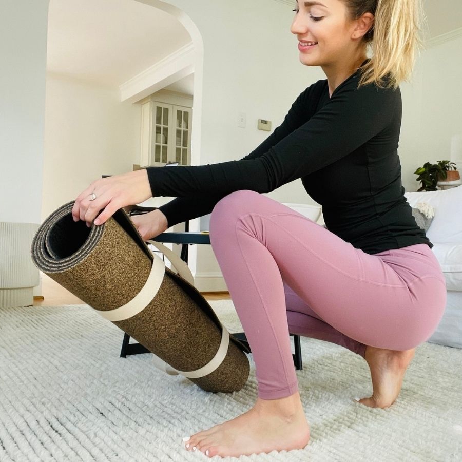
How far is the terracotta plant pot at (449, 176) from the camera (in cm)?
462.1
